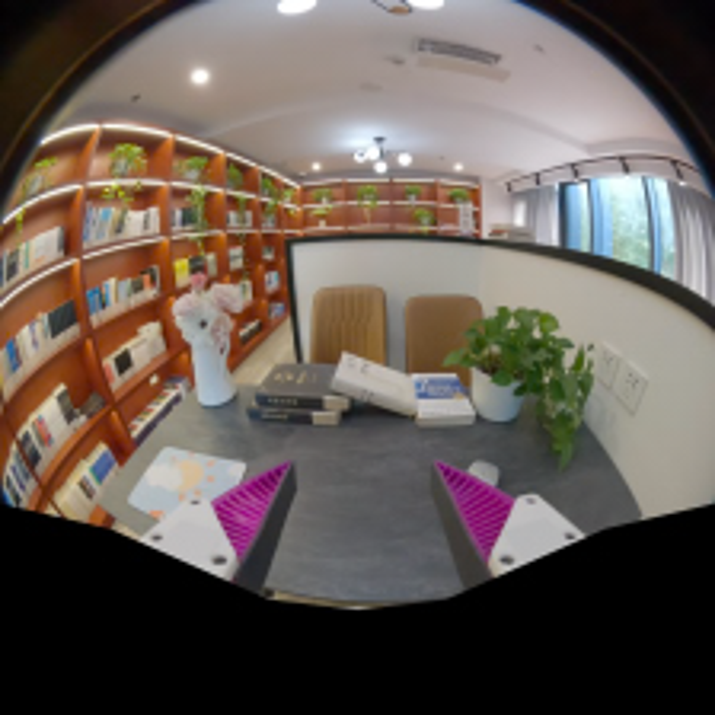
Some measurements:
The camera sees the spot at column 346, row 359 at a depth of 73cm.
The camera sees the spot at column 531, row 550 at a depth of 6cm.
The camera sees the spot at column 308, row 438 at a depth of 60cm.
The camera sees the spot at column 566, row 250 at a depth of 61cm.
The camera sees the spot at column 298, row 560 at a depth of 33cm.
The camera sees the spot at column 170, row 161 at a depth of 127cm.
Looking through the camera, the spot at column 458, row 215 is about 415cm away.
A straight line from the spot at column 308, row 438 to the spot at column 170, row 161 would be 217cm long.
